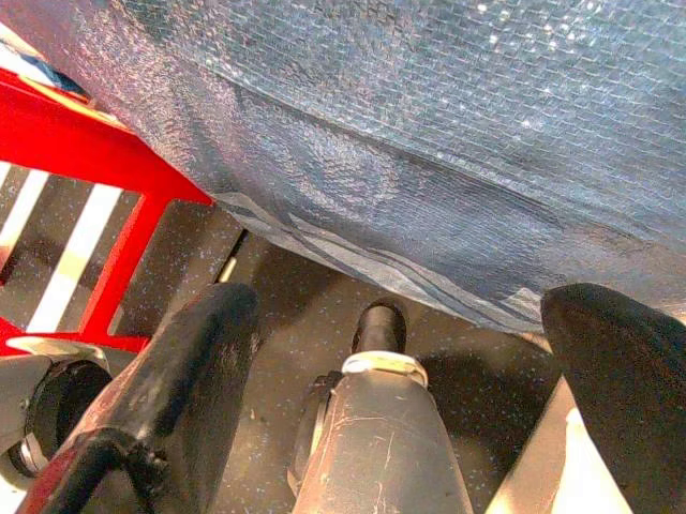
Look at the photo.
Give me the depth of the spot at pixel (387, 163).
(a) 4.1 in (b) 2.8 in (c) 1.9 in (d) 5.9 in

d

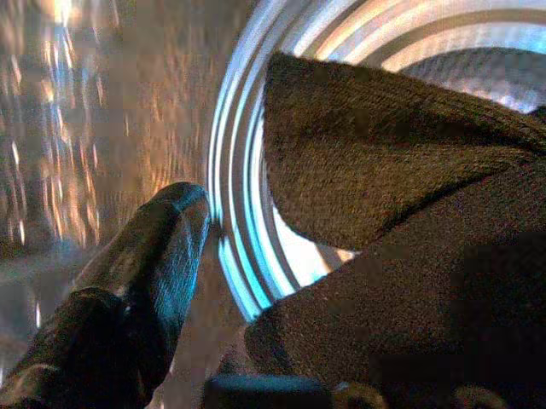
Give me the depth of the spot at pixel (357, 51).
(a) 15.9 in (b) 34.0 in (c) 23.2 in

a

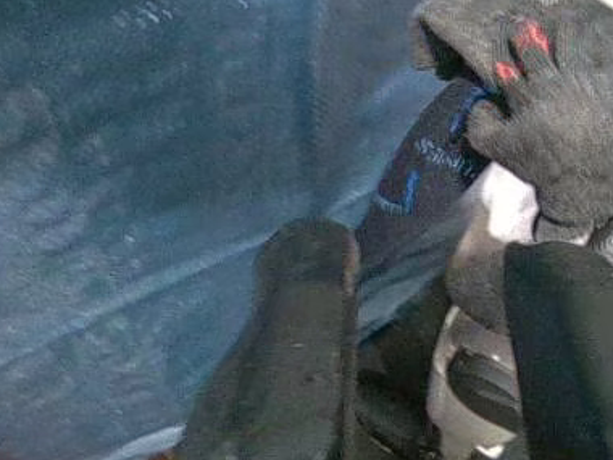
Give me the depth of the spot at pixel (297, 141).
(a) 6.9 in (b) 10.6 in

b

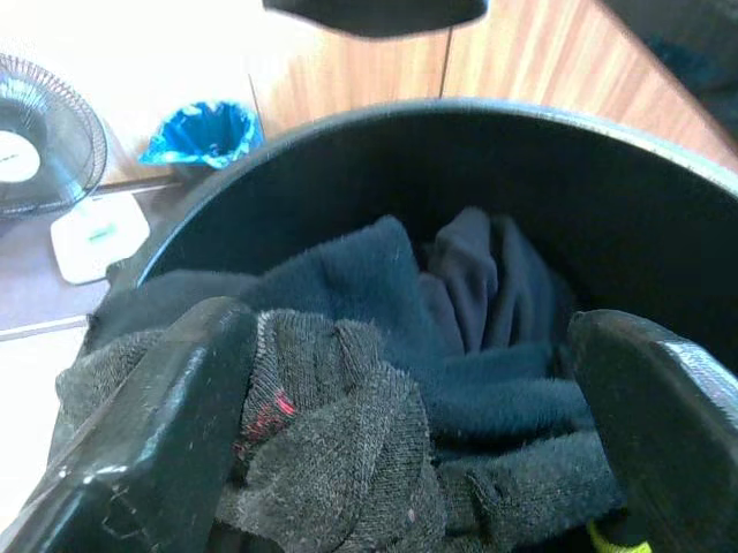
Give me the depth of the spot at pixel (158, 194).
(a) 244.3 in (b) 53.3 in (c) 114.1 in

b

